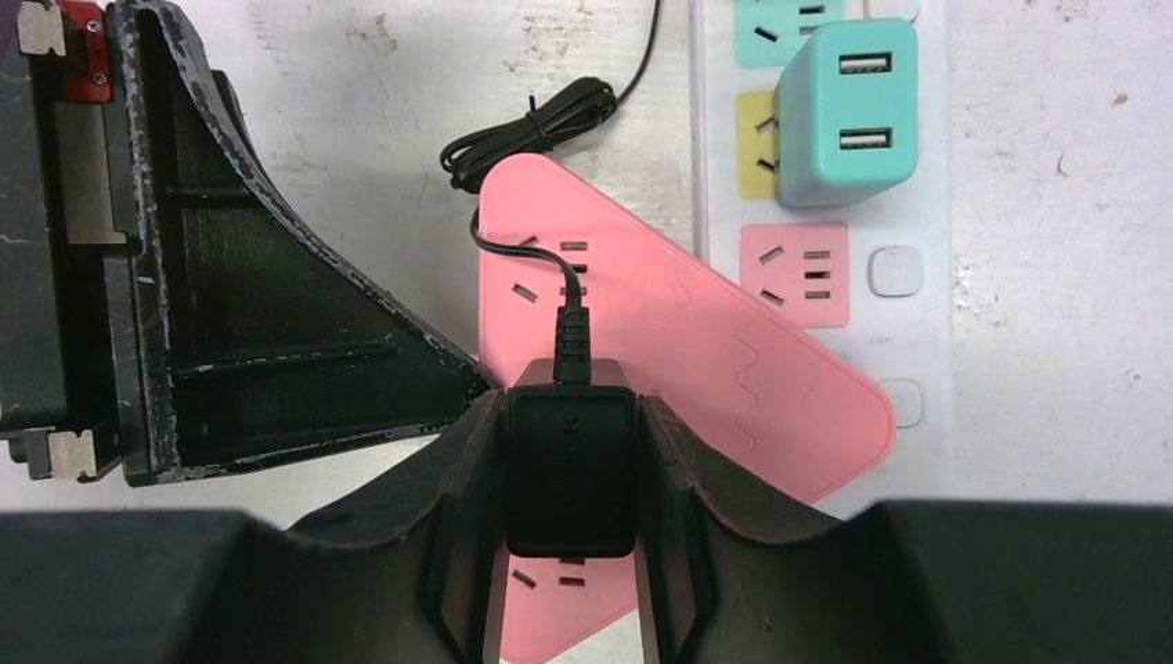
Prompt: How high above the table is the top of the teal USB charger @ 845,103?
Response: 3.1 inches

